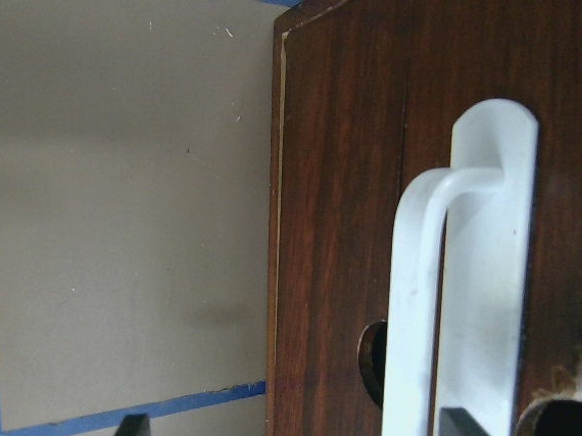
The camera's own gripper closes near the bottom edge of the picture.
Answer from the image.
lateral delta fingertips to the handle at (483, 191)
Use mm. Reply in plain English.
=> In the left-right direction, the handle at (483, 191) is displaced from the claw by 58 mm to the right.
